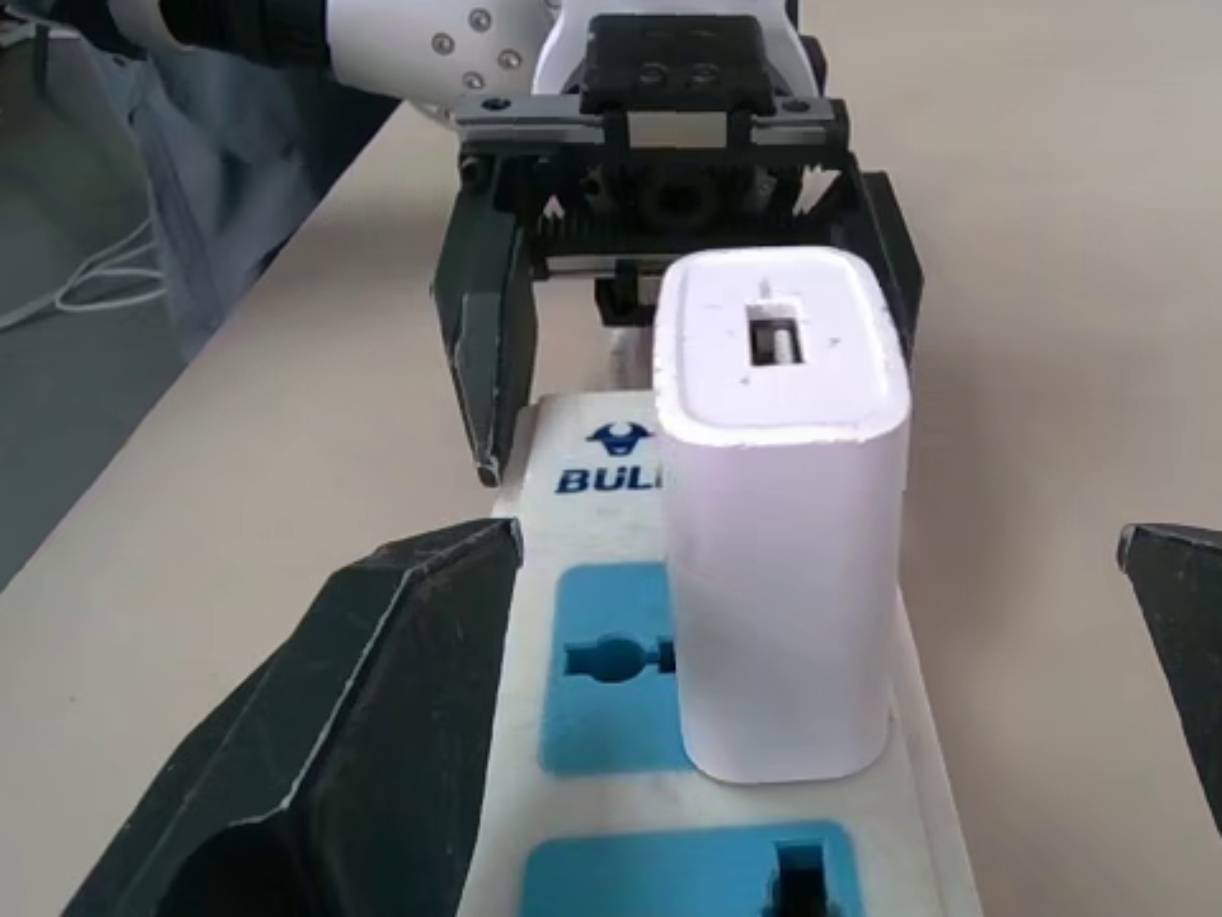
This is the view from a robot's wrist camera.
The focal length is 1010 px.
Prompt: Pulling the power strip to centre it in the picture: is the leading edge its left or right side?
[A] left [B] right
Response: A

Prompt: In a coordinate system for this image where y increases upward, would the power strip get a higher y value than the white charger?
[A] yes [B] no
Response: B

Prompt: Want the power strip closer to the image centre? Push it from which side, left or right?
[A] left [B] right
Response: B

